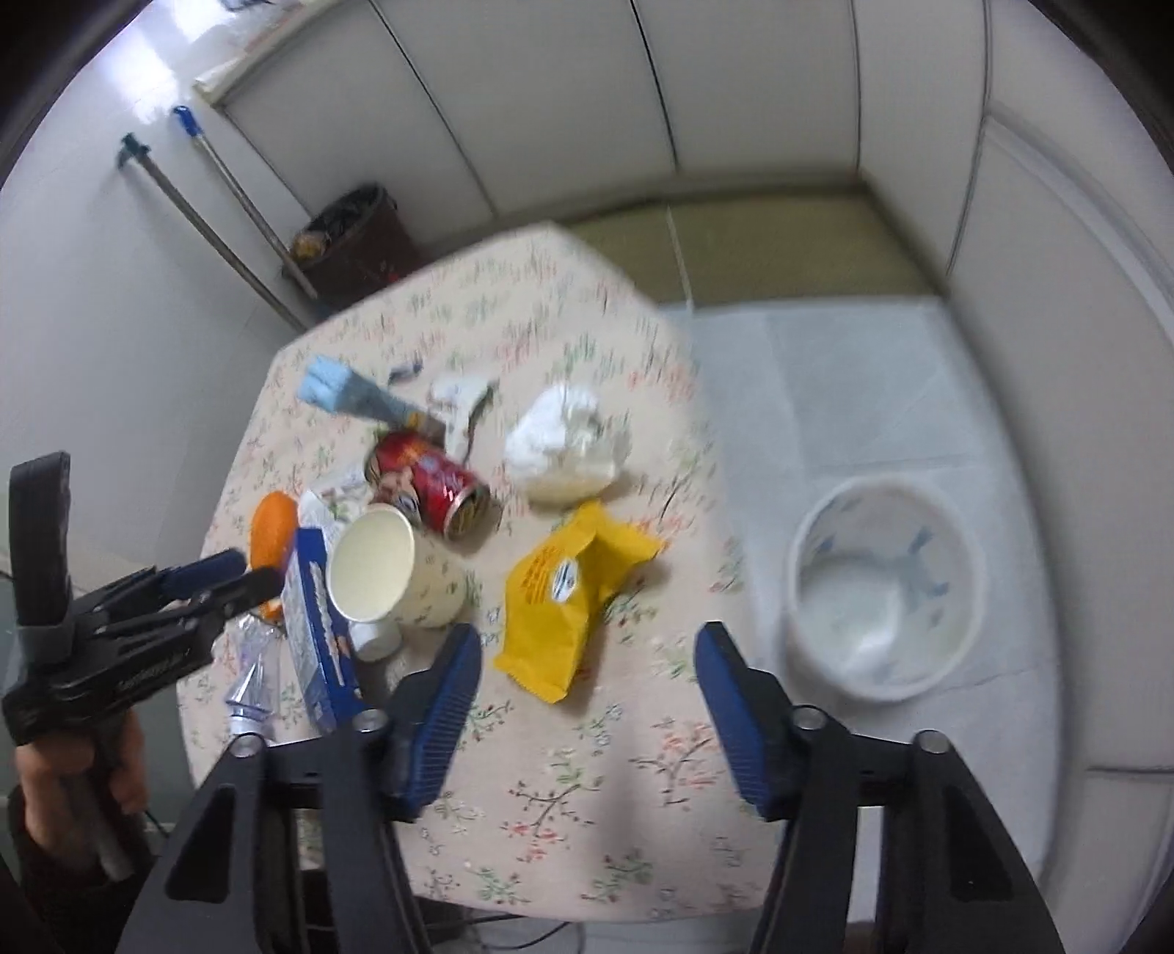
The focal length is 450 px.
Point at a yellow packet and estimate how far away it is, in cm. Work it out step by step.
Pixel: (560, 588)
Endpoints: (511, 676), (612, 518)
Span in pixels = sqrt((612 - 511)^2 + (676 - 518)^2) = 188 px
Physical span ≈ 10.8 cm
Distance = focal length * physical span / span in pixels = 450 * 10.8 / 188 = 25.9 cm
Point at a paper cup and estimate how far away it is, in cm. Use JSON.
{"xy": [389, 574], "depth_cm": 24.4}
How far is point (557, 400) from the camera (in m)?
0.284
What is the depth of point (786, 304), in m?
0.627
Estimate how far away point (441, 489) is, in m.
0.283
